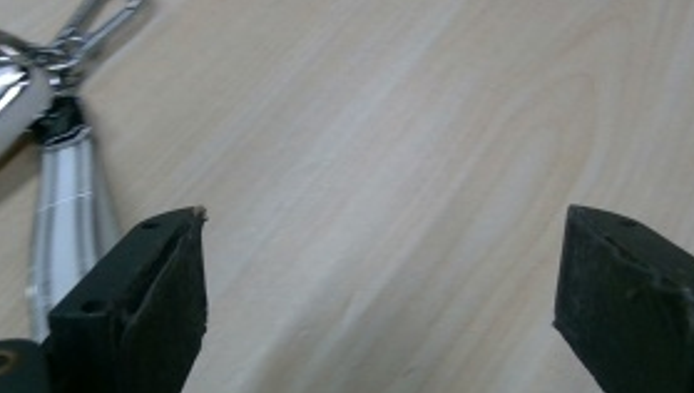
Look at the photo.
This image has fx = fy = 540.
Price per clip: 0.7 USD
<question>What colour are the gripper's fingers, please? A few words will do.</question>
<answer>Black or very dark</answer>
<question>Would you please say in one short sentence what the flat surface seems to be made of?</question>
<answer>The surface seems to be made of light wood or a wood-look laminate.</answer>
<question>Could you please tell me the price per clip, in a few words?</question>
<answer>0.7 USD</answer>
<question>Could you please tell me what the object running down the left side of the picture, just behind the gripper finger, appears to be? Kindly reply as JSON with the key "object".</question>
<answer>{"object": "strap with metal hardware"}</answer>
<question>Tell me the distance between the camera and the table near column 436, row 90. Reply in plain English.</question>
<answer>6.8 inches from the camera.</answer>
